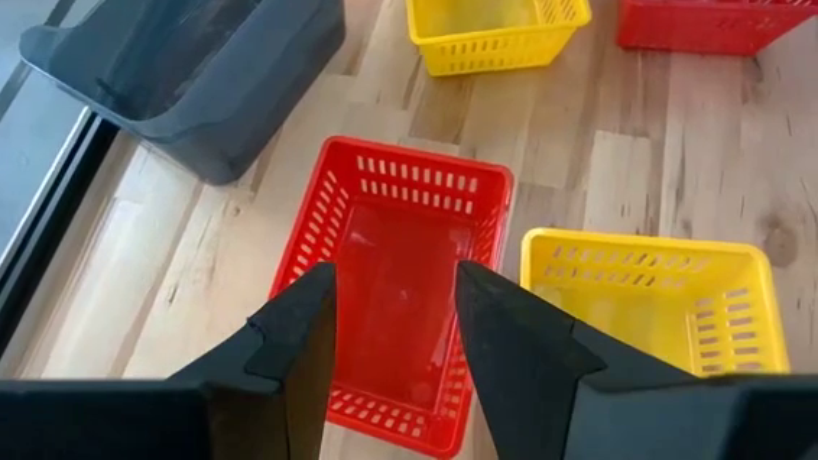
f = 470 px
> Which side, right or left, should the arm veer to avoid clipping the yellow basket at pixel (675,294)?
left
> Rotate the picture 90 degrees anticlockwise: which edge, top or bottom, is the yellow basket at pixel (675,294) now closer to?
top
